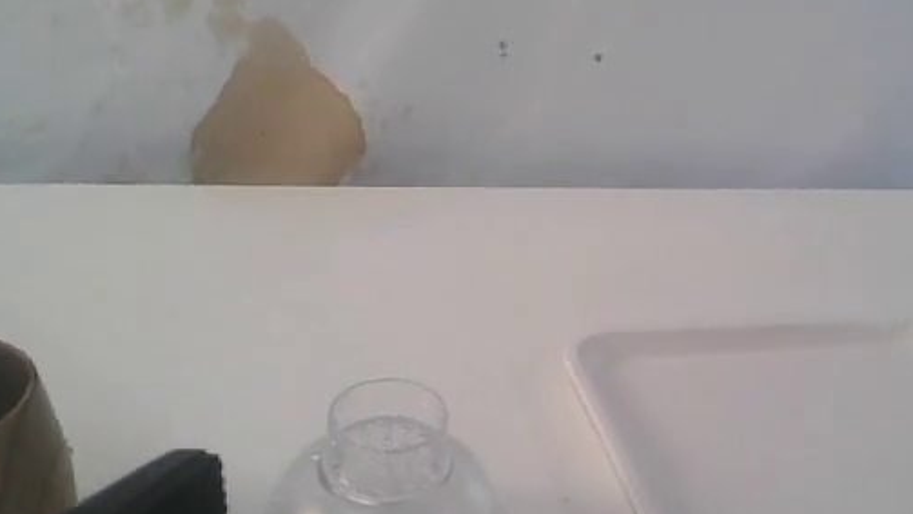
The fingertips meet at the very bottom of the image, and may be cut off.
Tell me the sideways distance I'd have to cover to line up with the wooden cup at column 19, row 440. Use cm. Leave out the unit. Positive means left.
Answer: +16.7
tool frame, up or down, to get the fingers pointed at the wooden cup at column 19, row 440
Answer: down
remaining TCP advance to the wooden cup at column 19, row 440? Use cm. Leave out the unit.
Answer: 13.4
